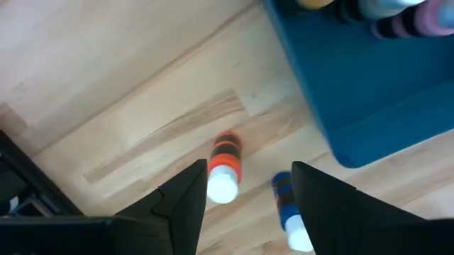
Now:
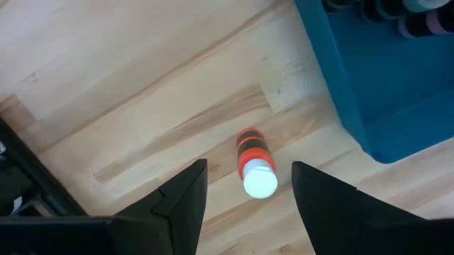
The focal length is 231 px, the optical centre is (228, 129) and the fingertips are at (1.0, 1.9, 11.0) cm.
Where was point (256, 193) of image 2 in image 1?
[217, 199]
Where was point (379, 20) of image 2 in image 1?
[348, 23]
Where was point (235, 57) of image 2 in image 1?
[210, 62]
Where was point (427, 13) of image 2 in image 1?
[392, 18]
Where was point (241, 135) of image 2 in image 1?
[218, 138]
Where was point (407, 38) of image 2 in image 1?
[381, 40]
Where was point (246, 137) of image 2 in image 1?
[220, 141]
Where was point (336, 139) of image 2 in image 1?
[313, 141]
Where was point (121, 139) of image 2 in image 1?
[107, 142]
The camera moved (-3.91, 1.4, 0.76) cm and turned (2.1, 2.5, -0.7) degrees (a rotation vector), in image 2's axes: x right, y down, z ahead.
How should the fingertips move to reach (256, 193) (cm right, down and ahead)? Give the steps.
In image 1: (217, 199)
Lens distortion: small
Corrected for the turn = (217, 199) rotated by (-2.1, -2.5, 0.7) degrees = (206, 208)
Parallax in x = 206 - 256 = -50 px
Pixels from centre = 206 - 228 = -22 px
Depth = (focal length * move right - pixels from centre * move ahead) / parallax = (231 * (-3.91) - (-22) * 0.76) / (-50) = (-903.21 - (-16.72)) / (-50) = -886.49 / (-50) = 17.7 cm
Right of the camera = (x - centre x) * depth / focal length = (256 - 228) * 17.7 / 231 = 2.1 cm
Down from the camera = (y - centre y) * depth / focal length = (193 - 129) * 17.7 / 231 = 4.9 cm
From the fingertips = (right, down, depth) - fingertips = (2.1, 4.9, 17.7) - (1.0, 1.9, 11.0) = (1.1, 3.0, 6.7) cm
Is that point where the fingertips would close? no
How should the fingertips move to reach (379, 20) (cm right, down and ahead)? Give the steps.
In image 1: (348, 23)
Lens distortion: small
Corrected for the turn = (348, 23) rotated by (-2.1, -2.5, 0.7) degrees = (335, 37)
Parallax in x = 335 - 379 = -44 px
Pixels from centre = 335 - 228 = 107 px
Depth = (focal length * move right - pixels from centre * move ahead) / parallax = (231 * (-3.91) - 107 * 0.76) / (-44) = (-903.21 - 81.32) / (-44) = -984.53 / (-44) = 22.4 cm
Right of the camera ≈ 14.9 cm
Down from the camera ≈ -10.8 cm
From the fingertips = (right, down, depth) - fingertips = (14.9, -10.8, 22.4) - (1.0, 1.9, 11.0) = (13.9, -12.7, 11.4) cm
Is that point where the fingertips would close? no
